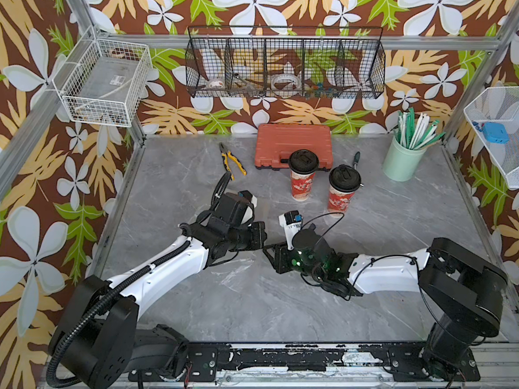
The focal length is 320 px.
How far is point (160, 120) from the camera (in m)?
1.221
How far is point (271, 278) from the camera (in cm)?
88.9
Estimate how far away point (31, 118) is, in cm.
69.7
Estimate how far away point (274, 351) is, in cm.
78.1
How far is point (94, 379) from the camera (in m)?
0.411
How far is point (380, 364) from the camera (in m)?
0.758
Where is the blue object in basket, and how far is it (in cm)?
(493, 132), 87.2 cm
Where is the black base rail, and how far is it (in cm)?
(221, 361), 76.2 cm
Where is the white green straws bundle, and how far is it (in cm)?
(414, 130), 102.4 cm
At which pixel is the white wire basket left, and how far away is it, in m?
(102, 82), 0.871 m
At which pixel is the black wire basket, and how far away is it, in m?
(229, 61), 0.982 m
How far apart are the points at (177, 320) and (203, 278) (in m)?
0.120
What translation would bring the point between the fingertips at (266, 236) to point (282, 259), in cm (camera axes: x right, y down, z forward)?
4.2, 3.4, -10.1
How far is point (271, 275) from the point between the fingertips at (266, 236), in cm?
11.9
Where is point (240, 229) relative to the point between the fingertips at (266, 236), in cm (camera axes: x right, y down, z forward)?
-5.6, -4.1, -12.4
